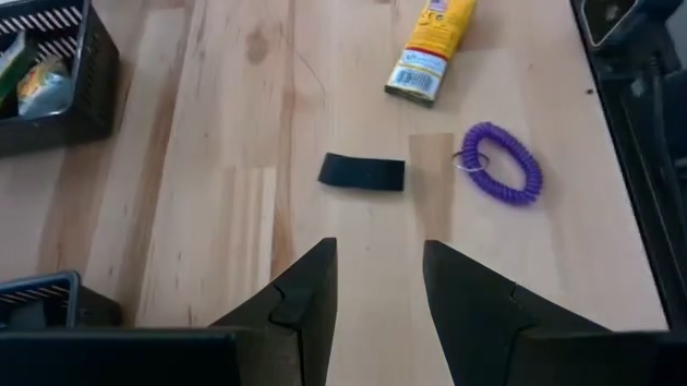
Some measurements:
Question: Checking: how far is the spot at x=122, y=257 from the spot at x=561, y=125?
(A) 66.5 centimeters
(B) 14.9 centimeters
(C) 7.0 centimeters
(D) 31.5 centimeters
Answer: D

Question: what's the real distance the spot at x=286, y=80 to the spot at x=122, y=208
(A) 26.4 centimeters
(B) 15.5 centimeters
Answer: B

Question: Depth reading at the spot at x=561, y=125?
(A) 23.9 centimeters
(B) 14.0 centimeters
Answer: A

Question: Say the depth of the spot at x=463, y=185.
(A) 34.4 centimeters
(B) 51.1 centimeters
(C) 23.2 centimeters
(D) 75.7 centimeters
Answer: C

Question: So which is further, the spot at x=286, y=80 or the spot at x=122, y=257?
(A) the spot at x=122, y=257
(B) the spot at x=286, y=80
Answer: B

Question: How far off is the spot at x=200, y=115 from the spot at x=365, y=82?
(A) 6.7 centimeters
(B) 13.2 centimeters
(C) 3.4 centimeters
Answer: B

